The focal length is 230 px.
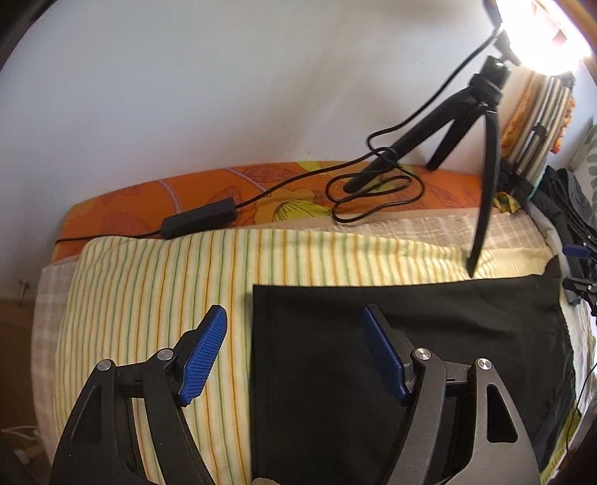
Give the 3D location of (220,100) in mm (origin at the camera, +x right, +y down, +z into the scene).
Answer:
(-61, -123, 159)

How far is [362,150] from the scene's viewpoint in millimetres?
230

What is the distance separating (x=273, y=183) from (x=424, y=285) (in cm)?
16.0

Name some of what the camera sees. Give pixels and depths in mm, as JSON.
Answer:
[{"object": "orange cover", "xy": [122, 209], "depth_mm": 187}, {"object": "black pants", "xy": [323, 373], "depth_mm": 116}, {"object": "tripod", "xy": [485, 209], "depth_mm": 138}]

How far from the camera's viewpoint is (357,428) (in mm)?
97

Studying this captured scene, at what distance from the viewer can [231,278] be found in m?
0.145

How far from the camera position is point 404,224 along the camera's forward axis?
0.606 ft

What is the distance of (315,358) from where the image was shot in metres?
0.120

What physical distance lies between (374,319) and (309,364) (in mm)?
51

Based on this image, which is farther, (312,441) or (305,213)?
(305,213)

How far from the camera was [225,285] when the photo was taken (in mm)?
142

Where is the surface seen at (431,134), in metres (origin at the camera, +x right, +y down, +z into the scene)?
(0.113, -0.091, 0.145)

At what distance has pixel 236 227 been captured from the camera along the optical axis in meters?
0.182

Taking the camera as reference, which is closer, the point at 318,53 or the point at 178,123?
the point at 318,53

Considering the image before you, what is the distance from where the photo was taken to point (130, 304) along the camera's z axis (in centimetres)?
12.8

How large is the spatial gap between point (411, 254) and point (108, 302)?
236 millimetres

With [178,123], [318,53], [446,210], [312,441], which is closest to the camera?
[312,441]

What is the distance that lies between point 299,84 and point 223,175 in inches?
4.53
